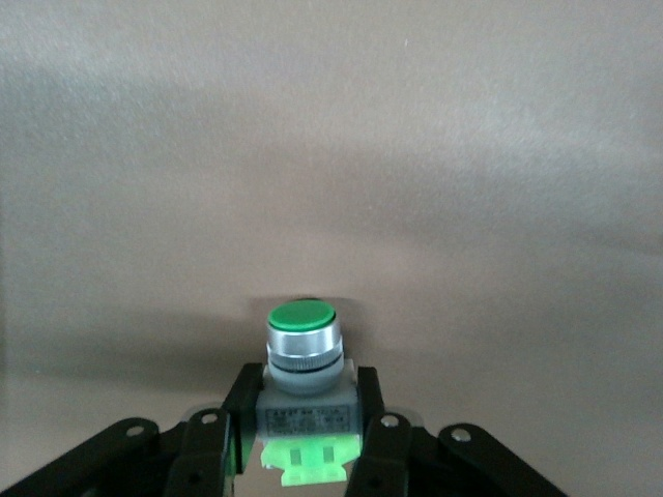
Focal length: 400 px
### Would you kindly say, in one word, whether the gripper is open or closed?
Closed

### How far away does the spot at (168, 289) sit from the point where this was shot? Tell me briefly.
Approximately 0.153 metres.

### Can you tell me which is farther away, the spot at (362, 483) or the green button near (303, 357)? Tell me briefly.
Looks like the green button near (303, 357).

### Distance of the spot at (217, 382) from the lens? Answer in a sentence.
It's about 0.166 metres away.

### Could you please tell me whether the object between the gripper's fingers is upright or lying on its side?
Upright, with its cap on top

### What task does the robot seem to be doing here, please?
Grasping a push-button switch

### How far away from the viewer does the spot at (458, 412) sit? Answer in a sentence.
It's about 0.179 metres away.

